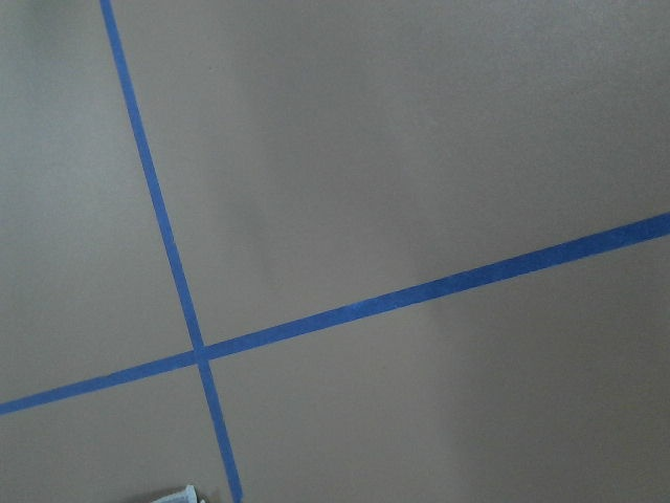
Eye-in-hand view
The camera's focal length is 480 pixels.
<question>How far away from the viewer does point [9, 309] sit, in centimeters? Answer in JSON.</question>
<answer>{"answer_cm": 42.2}</answer>
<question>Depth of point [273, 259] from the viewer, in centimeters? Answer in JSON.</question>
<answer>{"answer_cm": 31.5}</answer>
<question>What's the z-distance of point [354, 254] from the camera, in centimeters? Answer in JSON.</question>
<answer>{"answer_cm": 29.3}</answer>
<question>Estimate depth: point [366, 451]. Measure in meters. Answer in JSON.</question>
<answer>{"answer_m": 0.293}</answer>
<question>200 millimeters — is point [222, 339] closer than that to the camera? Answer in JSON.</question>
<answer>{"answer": false}</answer>
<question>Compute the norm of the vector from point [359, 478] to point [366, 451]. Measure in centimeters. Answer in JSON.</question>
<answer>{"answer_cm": 1.8}</answer>
